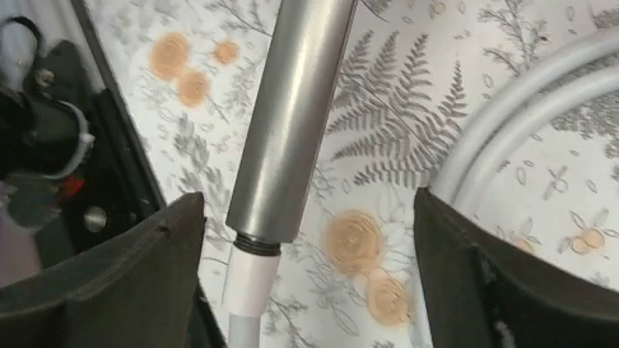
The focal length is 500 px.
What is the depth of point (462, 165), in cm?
28.7
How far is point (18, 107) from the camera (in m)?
0.334
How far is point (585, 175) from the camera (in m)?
0.269
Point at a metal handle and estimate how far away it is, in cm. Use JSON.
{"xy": [289, 120], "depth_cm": 20.6}
